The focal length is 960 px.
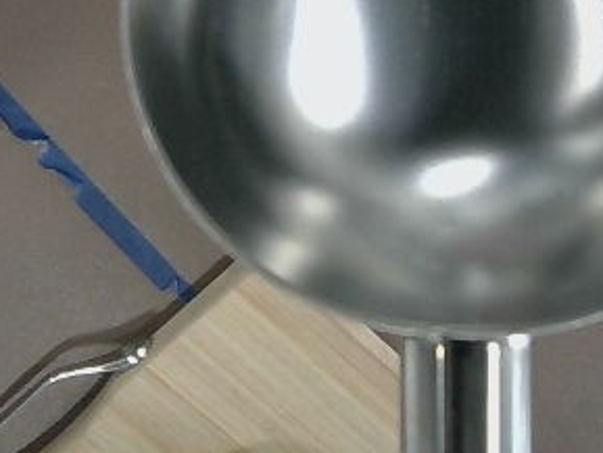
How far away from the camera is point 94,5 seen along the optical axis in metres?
0.336

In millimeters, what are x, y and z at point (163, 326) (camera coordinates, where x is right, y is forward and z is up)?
(-52, 382, -38)

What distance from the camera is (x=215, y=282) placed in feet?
1.225

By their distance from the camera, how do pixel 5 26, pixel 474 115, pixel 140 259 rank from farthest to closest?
1. pixel 140 259
2. pixel 5 26
3. pixel 474 115

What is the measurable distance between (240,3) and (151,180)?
0.233m

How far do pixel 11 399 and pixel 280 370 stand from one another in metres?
0.107

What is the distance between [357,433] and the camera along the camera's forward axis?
38.9cm

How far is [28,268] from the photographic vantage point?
0.374 m

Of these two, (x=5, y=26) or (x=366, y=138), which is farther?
(x=5, y=26)

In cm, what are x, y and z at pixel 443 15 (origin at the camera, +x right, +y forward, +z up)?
(1.9, 12.6, 2.8)

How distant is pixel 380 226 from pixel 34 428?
30.3 cm

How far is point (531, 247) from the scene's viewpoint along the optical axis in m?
0.127

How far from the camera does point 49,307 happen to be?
381 millimetres

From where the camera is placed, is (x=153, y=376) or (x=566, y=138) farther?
(x=153, y=376)

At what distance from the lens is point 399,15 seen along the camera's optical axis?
0.127 meters

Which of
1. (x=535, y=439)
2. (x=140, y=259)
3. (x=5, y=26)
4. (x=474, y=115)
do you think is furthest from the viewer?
(x=535, y=439)

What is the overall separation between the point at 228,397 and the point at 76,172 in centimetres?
10.3

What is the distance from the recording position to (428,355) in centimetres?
11.4

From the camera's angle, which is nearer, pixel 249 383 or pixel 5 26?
pixel 5 26

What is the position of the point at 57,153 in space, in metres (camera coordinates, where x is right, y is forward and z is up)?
(-0.088, 0.357, 0.027)

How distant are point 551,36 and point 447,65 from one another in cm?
1.5

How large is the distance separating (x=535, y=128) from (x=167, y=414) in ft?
0.920

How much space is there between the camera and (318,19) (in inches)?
5.13
